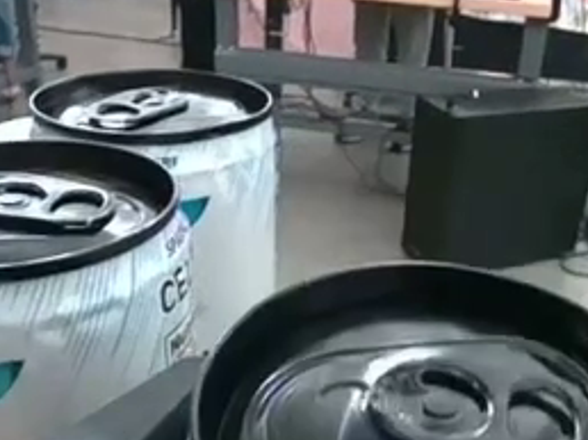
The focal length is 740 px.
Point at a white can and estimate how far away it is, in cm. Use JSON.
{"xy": [188, 117], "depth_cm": 16.7}
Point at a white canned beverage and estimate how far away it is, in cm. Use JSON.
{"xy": [5, 265], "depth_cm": 10.2}
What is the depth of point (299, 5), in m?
3.085
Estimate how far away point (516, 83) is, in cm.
251.4
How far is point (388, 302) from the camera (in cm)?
10.3
